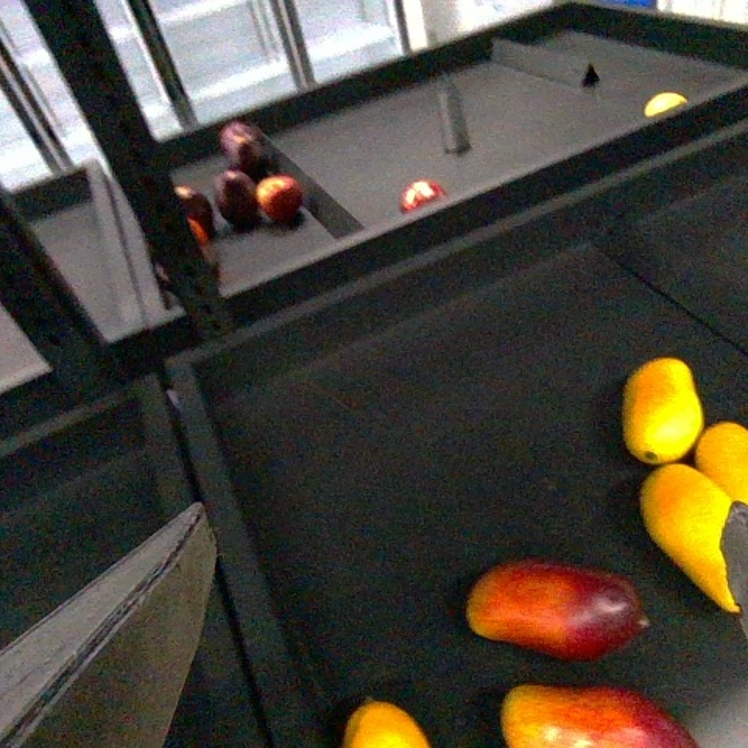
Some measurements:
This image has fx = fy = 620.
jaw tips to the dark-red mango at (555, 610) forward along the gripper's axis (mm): 210
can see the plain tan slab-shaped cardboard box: No
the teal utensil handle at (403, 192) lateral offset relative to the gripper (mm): Not in view
